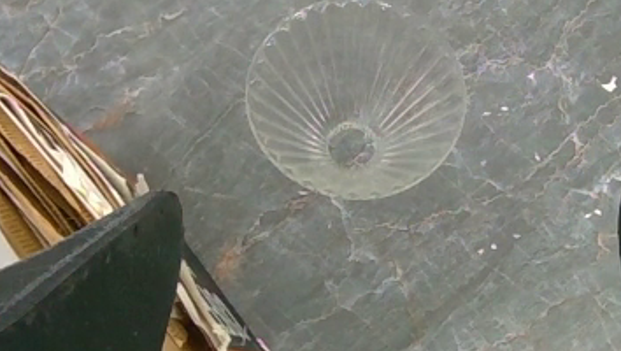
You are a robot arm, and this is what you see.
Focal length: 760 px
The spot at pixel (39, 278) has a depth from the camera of 10.6 cm.
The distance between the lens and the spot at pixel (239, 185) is 40.0 cm.
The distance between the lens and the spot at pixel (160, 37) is 42.4 cm.
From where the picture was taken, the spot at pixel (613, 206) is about 39.4 cm away.
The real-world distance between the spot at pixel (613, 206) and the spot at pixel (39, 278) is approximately 35.0 cm.
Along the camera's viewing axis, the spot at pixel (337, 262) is 38.8 cm out.
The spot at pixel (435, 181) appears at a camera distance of 40.0 cm.
